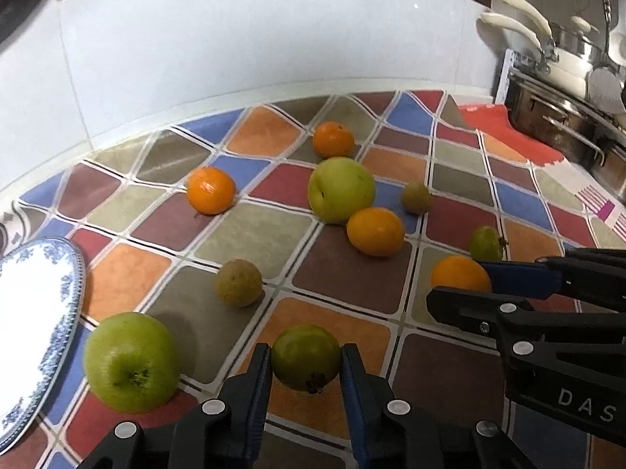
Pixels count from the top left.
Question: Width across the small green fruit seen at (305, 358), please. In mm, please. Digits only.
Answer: 28

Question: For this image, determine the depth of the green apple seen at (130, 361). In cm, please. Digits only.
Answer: 10.8

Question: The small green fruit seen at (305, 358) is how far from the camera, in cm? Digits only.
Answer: 11.0

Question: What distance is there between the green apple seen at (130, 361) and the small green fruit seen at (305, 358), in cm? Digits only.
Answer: 7.6

